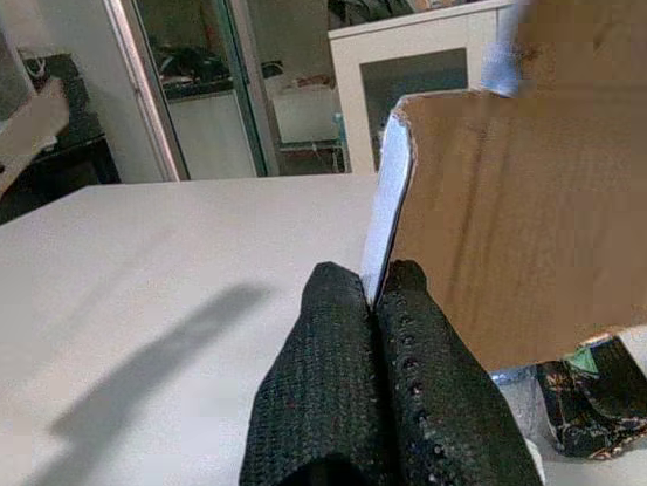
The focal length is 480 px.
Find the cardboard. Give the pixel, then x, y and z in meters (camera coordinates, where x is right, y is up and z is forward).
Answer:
[542, 213], at (0.063, 0.008, 0.135)

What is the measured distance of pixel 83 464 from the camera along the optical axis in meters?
0.259

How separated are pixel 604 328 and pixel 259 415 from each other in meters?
0.174

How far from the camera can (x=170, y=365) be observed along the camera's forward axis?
325 millimetres

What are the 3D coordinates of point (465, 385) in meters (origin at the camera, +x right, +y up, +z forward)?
(0.018, -0.019, 0.062)

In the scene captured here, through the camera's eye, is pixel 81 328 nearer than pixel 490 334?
No

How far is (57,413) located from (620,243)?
0.328m

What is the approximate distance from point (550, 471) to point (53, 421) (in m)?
0.287

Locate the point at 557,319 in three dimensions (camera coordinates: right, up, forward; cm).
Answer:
(8.3, -2.7, 16.6)

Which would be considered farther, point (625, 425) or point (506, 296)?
point (625, 425)

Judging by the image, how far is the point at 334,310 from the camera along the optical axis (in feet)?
0.243

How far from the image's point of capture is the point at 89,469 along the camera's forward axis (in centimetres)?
25.6

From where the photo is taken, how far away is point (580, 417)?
0.667ft

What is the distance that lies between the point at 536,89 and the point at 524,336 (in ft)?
0.281

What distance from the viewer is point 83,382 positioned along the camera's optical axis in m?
0.334

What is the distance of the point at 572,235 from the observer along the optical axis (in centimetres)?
14.6

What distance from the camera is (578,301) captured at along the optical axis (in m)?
0.165

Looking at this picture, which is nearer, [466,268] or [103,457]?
[466,268]
